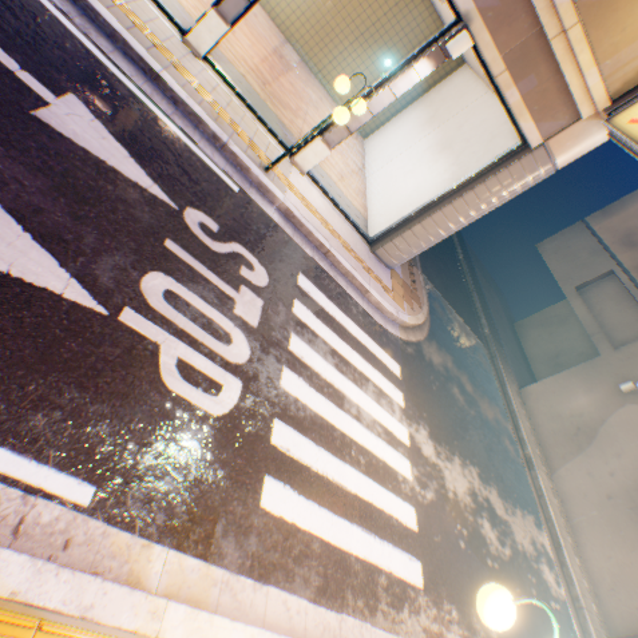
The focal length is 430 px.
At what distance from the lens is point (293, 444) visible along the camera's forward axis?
5478 mm

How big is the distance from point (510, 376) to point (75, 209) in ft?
53.6

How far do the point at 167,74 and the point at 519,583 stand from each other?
1151cm

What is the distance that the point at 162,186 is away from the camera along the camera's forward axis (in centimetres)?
577

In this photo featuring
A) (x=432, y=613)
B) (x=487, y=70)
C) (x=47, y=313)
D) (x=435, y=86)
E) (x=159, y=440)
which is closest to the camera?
(x=47, y=313)

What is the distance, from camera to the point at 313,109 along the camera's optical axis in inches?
495

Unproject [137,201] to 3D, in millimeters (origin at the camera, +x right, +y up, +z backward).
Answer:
(-2167, 1441, -5281)

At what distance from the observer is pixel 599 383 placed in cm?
1481

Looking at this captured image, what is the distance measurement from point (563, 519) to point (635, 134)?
11.4 metres

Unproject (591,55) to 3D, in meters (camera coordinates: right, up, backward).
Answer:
(4.98, 4.81, -7.05)

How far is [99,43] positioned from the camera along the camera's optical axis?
6.11m

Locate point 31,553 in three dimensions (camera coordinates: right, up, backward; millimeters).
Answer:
(-1835, -1493, -3068)

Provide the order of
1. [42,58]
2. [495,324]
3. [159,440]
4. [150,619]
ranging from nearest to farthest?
[150,619], [159,440], [42,58], [495,324]

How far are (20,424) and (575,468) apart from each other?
1554 centimetres

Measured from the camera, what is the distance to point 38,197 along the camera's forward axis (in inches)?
168

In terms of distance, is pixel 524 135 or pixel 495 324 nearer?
pixel 524 135

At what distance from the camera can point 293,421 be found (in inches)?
223

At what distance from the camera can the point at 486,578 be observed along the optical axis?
25.6 feet

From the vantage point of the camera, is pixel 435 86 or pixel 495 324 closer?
pixel 435 86

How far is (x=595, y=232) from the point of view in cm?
1866

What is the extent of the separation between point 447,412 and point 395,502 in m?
3.97

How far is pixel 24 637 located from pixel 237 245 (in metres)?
4.79

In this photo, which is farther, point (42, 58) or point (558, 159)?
point (558, 159)
